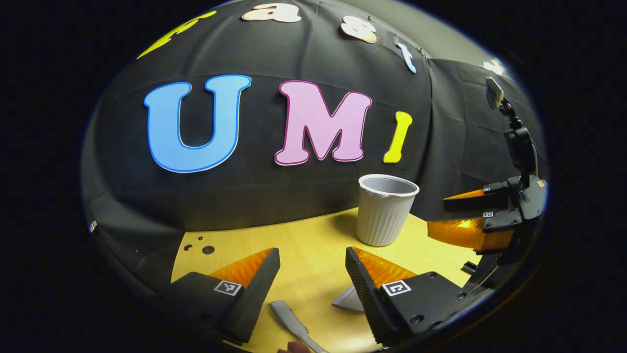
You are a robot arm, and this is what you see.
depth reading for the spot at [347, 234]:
59.5 cm
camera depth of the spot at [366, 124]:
59.5 cm
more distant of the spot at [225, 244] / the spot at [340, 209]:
The spot at [340, 209]
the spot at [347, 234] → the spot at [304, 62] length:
75.1 cm
